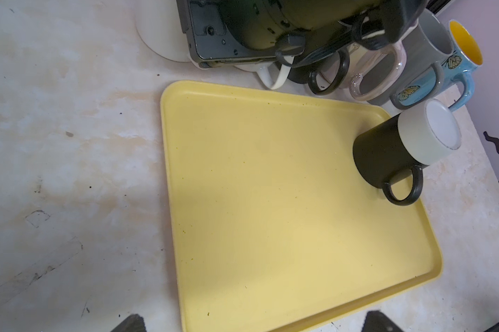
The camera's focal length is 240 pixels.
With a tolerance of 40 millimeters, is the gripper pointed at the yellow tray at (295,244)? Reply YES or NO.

NO

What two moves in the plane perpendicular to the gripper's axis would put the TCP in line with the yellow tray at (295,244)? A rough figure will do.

5 centimeters right / 8 centimeters down

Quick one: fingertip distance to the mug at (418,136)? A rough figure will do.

30 centimeters

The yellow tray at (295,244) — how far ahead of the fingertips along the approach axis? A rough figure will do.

16 centimeters

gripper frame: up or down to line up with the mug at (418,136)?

up

